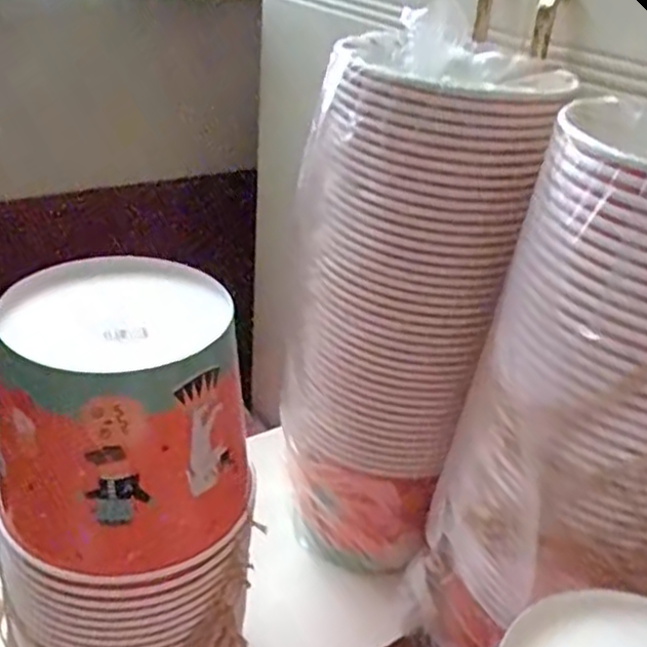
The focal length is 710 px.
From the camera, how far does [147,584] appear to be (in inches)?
16.12

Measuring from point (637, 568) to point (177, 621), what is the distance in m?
0.268

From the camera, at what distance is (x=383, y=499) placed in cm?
58.9

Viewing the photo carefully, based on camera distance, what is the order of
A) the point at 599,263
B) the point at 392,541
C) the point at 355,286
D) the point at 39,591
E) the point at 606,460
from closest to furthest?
the point at 599,263 < the point at 606,460 < the point at 39,591 < the point at 355,286 < the point at 392,541

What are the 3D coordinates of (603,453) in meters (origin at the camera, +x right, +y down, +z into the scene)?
(0.143, 0.067, 0.368)

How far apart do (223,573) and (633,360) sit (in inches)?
10.72

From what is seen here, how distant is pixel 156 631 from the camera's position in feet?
1.419

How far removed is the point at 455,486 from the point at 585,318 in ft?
0.576

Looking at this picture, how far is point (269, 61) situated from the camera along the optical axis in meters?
1.213

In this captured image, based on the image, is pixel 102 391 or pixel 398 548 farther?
pixel 398 548

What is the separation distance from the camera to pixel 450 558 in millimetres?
486

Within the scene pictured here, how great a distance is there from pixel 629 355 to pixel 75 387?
267mm

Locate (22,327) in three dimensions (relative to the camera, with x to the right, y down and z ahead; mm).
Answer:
(-180, 2, 424)

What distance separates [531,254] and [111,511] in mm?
263

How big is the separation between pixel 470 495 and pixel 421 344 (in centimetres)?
11.8

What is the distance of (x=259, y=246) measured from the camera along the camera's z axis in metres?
1.231

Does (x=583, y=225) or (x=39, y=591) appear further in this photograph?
(x=39, y=591)

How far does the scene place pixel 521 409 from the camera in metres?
0.398

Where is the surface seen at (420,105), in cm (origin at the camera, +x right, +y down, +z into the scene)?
(6.2, -13.8, 45.3)

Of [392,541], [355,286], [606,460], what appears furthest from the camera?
[392,541]

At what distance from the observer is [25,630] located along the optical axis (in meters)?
0.436

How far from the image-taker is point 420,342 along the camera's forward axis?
52.2 cm

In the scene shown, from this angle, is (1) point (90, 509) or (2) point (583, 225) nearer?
(2) point (583, 225)
